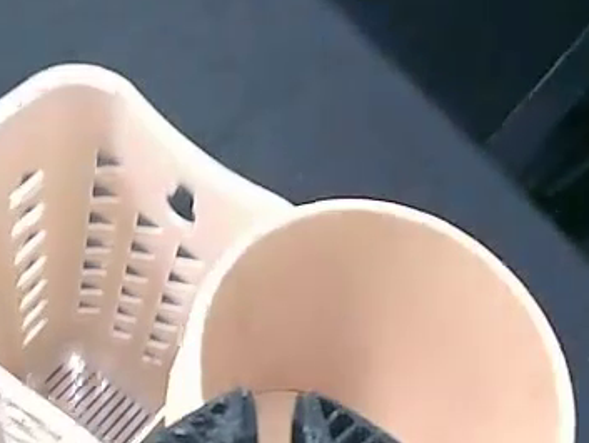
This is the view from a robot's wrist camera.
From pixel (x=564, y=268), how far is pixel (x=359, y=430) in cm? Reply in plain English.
Estimated: 29.1 cm.

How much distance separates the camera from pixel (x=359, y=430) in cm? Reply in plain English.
The camera is 11.5 cm from pixel (x=359, y=430).

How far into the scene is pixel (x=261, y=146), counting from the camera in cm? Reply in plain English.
Maybe 37.2 cm.

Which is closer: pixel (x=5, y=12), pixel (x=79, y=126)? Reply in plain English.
Pixel (x=79, y=126), it seems.

